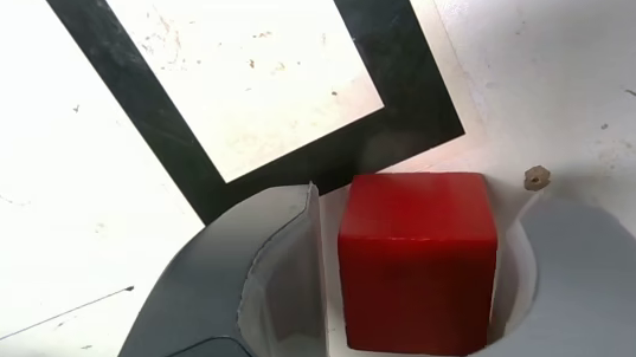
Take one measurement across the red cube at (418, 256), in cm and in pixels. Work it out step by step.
Real span ≈ 5.5 cm
Endpoints: (418, 173), (418, 354)
Span in the image = 354 − 173 = 181 px
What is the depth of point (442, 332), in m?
0.12
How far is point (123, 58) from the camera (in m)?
0.15
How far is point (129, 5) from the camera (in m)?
0.14
